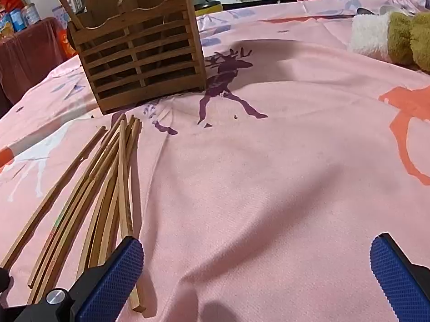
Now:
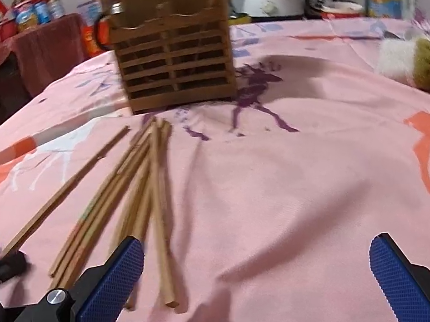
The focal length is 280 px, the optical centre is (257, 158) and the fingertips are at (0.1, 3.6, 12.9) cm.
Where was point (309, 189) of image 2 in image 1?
[278, 179]
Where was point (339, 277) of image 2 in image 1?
[311, 271]
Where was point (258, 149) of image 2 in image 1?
[226, 139]
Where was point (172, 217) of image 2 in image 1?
[139, 217]
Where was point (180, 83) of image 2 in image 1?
[147, 77]
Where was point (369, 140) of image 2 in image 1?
[342, 121]
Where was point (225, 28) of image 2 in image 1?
[188, 17]
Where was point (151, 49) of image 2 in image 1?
[115, 47]
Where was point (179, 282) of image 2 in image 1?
[146, 285]
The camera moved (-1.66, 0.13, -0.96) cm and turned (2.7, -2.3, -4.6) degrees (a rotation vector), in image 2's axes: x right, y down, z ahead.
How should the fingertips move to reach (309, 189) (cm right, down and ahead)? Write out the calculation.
In image 1: (278, 179)
Lens distortion: small
With the camera's turn undone = (278, 179) rotated by (-2.7, 2.3, 4.6) degrees = (287, 195)
Shift in x = 287 − 309 = -22 px
Pixels from centre = 287 − 257 = 30 px
Depth = (focal length × move right − pixels from centre × move ahead) ÷ shift = (280 × (-1.66) − 30 × (-0.96)) ÷ (-22) = (-464.8 − (-28.8)) ÷ (-22) = -436 ÷ (-22) = 19.8 cm
Right of the camera = (x − centre x) × depth ÷ focal length = (309 − 257) × 19.8 ÷ 280 = 3.7 cm
Down from the camera = (y − centre y) × depth ÷ focal length = (189 − 158) × 19.8 ÷ 280 = 2.2 cm
From the fingertips = (right, down, depth) − fingertips = (3.7, 2.2, 19.8) − (0.1, 3.6, 12.9) = (3.6, -1.4, 6.9) cm
Would closing now pinch that exact spot? no
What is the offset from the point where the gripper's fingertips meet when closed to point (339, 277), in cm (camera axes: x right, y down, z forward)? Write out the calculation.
In image 1: (311, 271)
Lens distortion: too large to triangulate
Depth by eye ≈ 13.5 cm
Right of the camera ≈ 4.4 cm
Down from the camera ≈ 6.3 cm
From the fingertips = (right, down, depth) − fingertips = (4.4, 6.3, 13.5) − (0.1, 3.6, 12.9) = (4.3, 2.7, 0.6) cm
Would closing now pinch that exact spot? no
